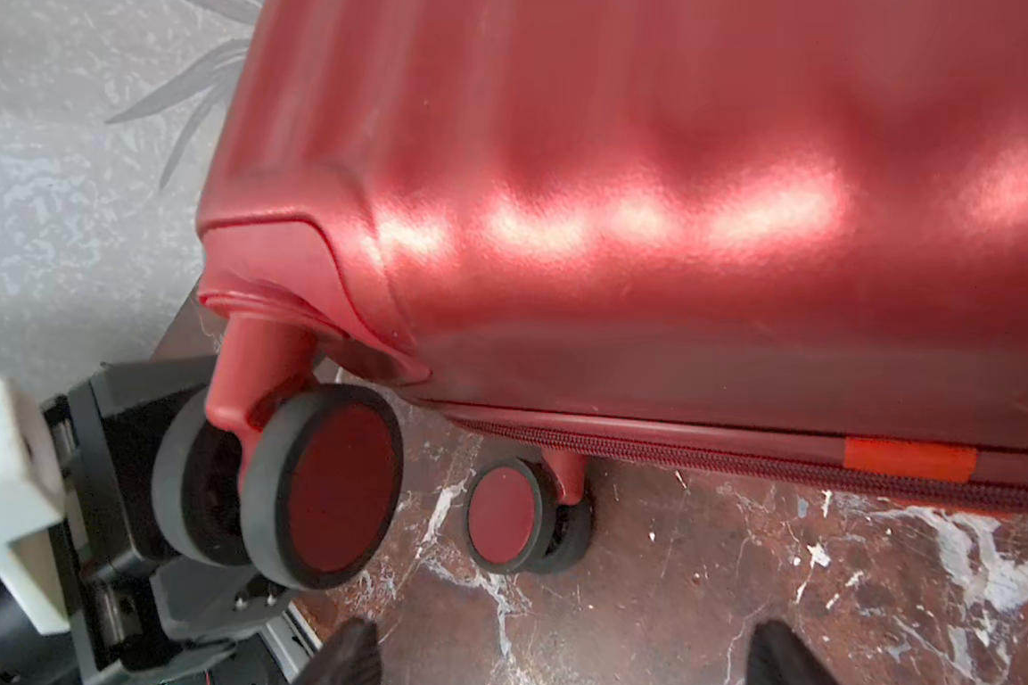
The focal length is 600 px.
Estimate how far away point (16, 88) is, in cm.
51.4
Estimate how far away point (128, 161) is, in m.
0.590
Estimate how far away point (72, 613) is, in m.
0.193
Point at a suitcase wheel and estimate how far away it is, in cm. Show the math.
Pixel: (526, 533)
Edge pixels: (464, 515), (592, 515)
Apparent span = 592 - 464 = 128 px
True span ~ 6.9 cm
Distance = focal length * true span / apparent span = 600 * 6.9 / 128 = 32.3 cm
